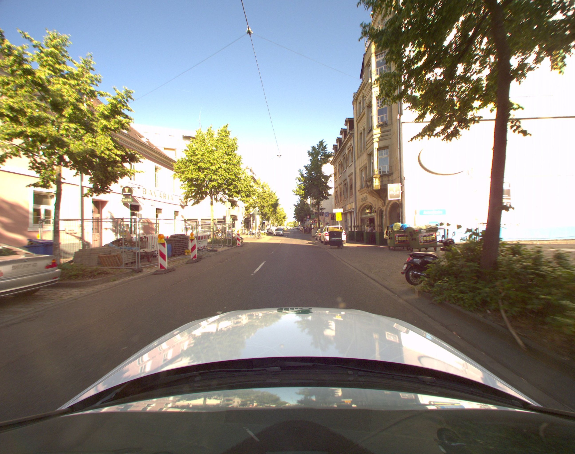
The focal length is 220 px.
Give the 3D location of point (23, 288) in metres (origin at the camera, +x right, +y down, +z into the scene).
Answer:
(-5.57, 1.28, 4.47)

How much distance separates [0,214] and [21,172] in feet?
6.76

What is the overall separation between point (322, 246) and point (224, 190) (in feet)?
34.5

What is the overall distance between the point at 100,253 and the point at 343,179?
26.4 m

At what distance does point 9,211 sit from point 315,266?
13.6m

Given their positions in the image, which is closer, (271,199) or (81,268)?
(81,268)

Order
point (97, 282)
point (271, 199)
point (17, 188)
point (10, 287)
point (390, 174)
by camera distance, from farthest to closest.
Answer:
point (271, 199), point (390, 174), point (17, 188), point (97, 282), point (10, 287)

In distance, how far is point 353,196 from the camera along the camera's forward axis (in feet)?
81.4

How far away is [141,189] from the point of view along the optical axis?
17709 millimetres

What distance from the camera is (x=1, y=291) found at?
4.17 meters

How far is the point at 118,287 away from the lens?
6056mm

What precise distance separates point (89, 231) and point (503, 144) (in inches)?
732

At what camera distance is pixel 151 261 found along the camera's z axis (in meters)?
10.0

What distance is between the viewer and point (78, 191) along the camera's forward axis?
12447mm

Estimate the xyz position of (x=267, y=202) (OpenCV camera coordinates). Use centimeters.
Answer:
(-514, -504, 4623)

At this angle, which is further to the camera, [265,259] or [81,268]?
[265,259]

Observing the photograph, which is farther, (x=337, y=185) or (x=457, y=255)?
(x=337, y=185)

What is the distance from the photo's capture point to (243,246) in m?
19.5

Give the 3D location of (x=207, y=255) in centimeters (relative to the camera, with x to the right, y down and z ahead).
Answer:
(-495, 175, 1273)

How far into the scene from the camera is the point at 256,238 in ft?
106

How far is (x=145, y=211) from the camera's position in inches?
714

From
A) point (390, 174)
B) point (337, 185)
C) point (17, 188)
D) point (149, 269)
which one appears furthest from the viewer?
point (337, 185)

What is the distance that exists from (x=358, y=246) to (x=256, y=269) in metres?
9.96
